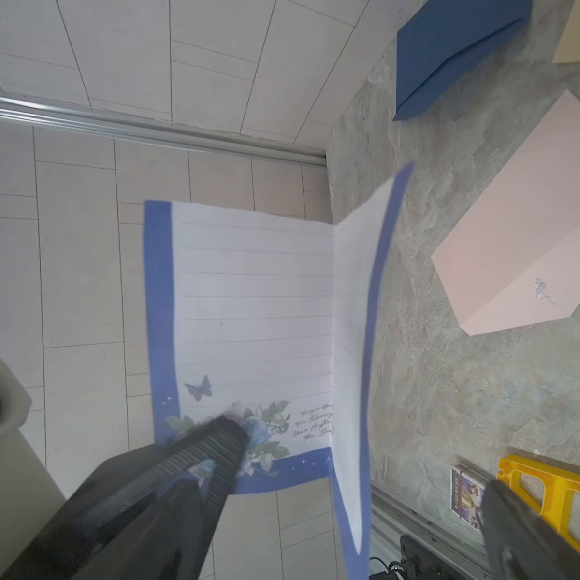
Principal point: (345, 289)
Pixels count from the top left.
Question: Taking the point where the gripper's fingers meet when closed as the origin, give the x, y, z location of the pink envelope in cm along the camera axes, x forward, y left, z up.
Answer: (26.1, -20.1, 9.8)

